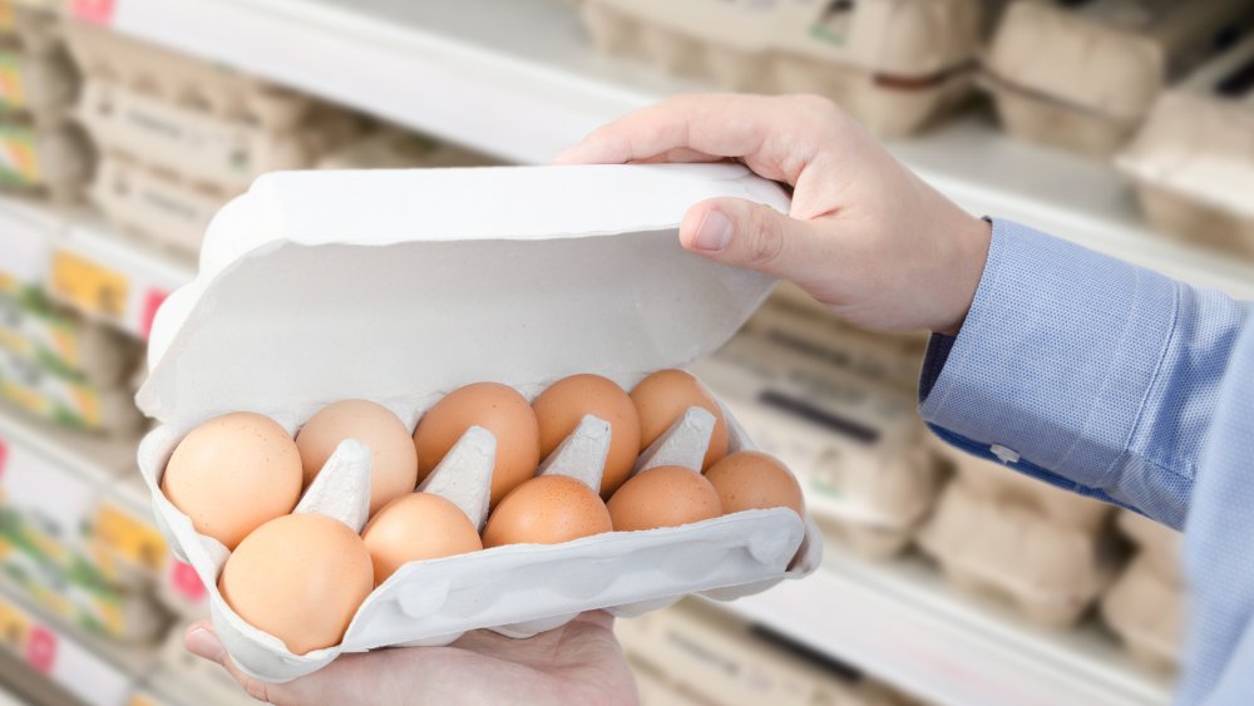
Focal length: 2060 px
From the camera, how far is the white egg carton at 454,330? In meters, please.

0.846 meters

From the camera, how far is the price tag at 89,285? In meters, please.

1.363 meters

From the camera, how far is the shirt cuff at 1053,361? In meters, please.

0.829 meters

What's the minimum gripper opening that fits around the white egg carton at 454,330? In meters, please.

0.231 meters

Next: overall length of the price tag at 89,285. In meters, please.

0.056 meters

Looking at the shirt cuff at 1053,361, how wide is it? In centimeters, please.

9.4 centimeters

